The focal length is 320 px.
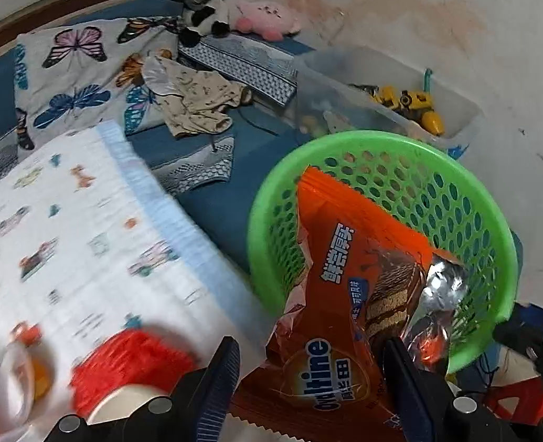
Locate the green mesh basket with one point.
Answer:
(468, 209)

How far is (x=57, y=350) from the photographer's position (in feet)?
0.714

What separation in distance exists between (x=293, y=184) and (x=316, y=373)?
0.254 m

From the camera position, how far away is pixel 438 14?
643 mm

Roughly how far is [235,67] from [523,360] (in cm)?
146.3

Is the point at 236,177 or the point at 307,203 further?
the point at 236,177

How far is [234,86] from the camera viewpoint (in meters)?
0.961

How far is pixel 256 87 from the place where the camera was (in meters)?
0.935

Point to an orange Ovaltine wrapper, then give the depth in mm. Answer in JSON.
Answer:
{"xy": [341, 325], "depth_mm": 99}

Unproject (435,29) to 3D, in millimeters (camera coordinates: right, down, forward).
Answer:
(410, -531, 672)

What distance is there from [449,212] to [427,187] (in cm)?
4.0

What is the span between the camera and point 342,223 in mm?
114

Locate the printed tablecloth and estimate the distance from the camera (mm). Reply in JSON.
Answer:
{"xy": [64, 241], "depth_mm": 289}

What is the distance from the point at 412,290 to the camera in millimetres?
106

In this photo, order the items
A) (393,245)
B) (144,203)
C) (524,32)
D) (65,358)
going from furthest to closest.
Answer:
(524,32)
(144,203)
(65,358)
(393,245)

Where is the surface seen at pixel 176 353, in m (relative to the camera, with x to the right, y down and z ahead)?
(-0.066, 0.086, 0.196)

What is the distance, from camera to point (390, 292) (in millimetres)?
106

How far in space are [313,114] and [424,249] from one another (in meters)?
0.730

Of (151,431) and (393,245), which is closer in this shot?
(151,431)

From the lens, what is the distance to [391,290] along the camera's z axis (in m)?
0.106

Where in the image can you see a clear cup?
[0,383]

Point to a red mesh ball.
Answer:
[127, 368]
